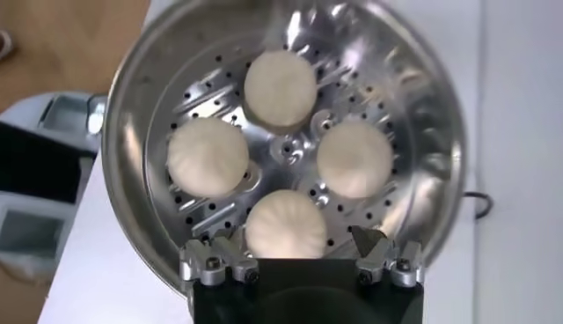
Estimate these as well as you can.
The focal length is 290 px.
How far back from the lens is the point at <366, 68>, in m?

Looks like 0.319 m.

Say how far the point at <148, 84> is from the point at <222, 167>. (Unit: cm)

Roughly 10.4 cm in a straight line.

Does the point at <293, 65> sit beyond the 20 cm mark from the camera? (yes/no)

yes

